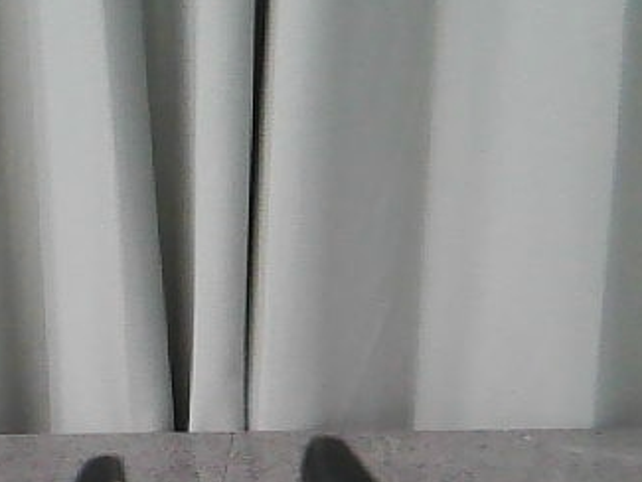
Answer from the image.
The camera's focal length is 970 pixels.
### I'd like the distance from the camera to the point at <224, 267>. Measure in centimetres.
I'd estimate 66 centimetres.

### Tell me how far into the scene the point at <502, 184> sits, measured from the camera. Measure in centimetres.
It's 67 centimetres away.

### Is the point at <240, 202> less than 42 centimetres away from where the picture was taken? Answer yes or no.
No.

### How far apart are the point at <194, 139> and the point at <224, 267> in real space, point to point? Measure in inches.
approx 4 inches

